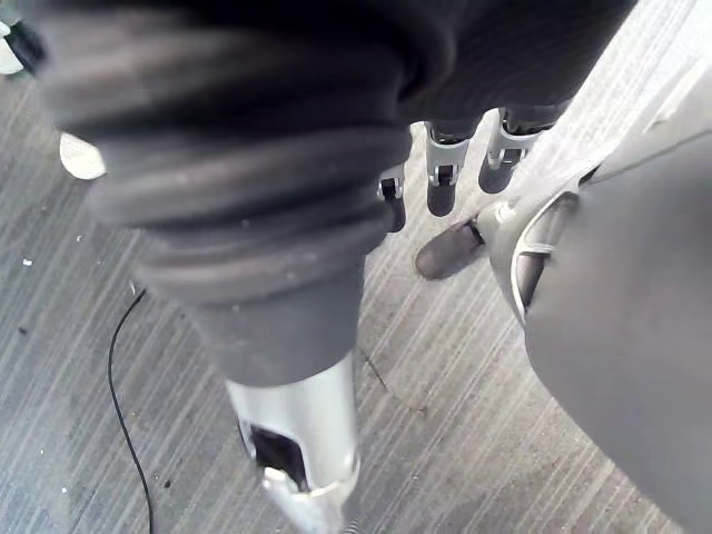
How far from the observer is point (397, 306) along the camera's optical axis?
594 mm

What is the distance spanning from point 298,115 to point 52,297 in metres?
0.866

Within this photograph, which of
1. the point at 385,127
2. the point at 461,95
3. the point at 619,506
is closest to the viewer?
the point at 385,127

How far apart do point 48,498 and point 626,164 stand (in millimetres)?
1027

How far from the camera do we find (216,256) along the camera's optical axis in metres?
0.048

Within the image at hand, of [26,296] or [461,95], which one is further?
[26,296]

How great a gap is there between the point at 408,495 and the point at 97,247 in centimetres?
75.4

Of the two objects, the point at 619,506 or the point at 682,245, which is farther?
the point at 619,506

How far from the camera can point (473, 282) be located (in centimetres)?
57.7

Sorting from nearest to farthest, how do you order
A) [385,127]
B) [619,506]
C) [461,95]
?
1. [385,127]
2. [461,95]
3. [619,506]

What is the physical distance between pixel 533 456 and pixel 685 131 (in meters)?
0.604

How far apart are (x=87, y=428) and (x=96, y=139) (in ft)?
2.739

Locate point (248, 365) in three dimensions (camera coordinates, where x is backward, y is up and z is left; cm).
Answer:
(-5.6, -1.4, 1.7)

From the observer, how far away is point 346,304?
6.0 cm

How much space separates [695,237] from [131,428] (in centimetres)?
80.5

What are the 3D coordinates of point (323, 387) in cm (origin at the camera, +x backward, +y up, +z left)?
(-6.1, -1.9, 0.5)

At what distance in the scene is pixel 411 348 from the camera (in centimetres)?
59.0

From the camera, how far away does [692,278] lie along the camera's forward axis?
84 mm

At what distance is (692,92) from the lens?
108 millimetres

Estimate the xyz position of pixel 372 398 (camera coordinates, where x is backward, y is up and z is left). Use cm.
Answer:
(-59.5, -20.9, -4.3)

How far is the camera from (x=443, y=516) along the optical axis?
574 millimetres

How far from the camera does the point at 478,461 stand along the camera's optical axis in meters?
0.563
